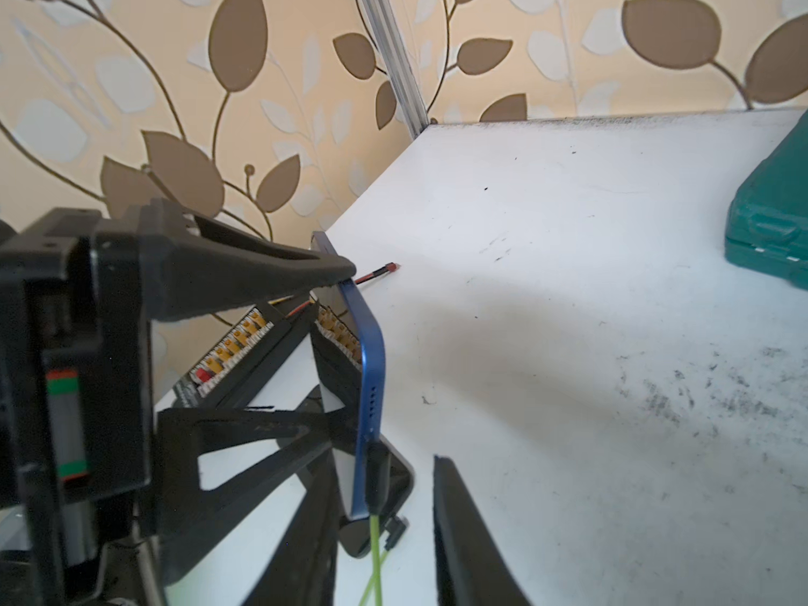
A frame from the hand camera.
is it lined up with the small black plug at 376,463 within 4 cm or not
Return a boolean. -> True
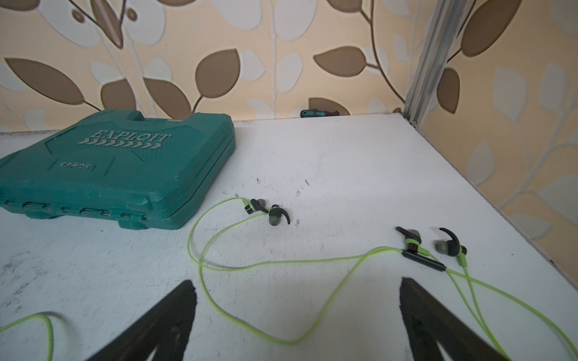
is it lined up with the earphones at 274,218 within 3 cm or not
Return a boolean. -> False
